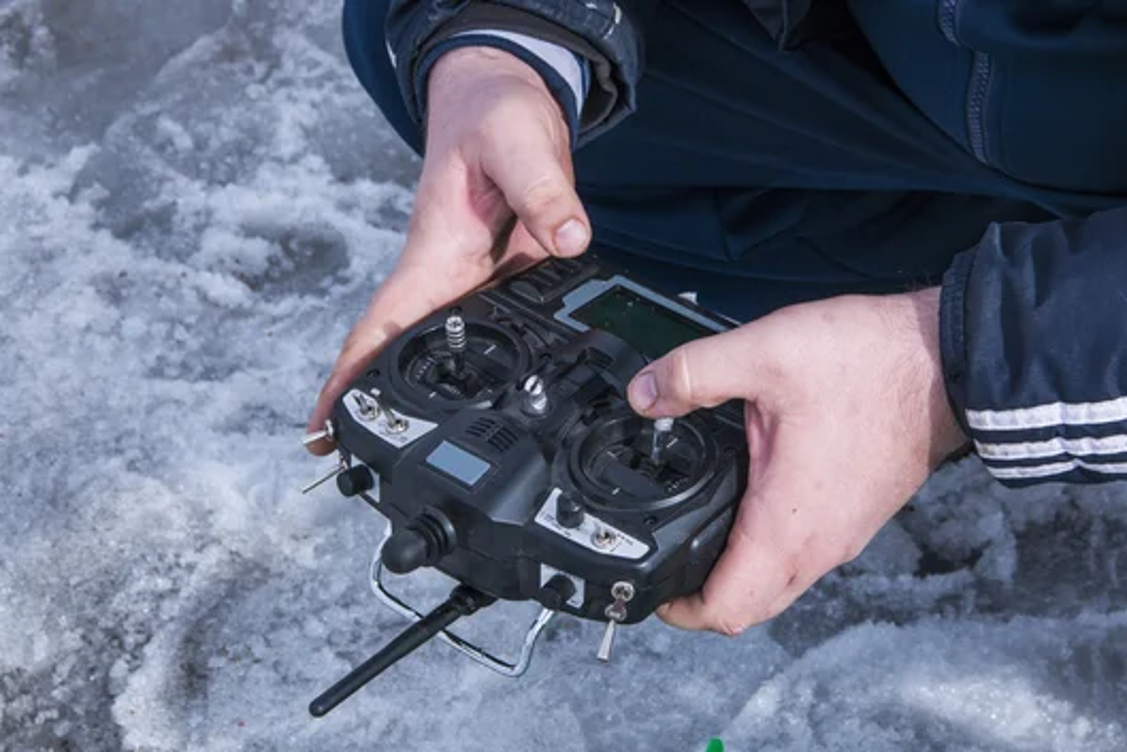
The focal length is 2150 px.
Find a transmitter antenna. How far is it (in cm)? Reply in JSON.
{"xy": [403, 646], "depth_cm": 78.1}
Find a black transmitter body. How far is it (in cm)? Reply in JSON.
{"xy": [544, 448], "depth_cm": 80.6}
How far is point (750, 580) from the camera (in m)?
0.796
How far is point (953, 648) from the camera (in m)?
0.963
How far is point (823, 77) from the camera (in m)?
0.940
